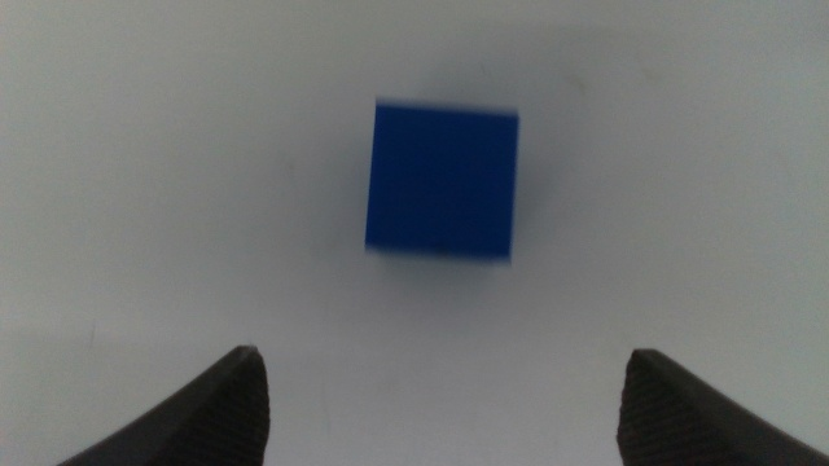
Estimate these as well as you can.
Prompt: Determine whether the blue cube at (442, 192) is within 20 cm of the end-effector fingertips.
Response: Yes

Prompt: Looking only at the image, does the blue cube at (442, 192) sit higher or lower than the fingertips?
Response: Higher

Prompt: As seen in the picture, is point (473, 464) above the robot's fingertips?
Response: No

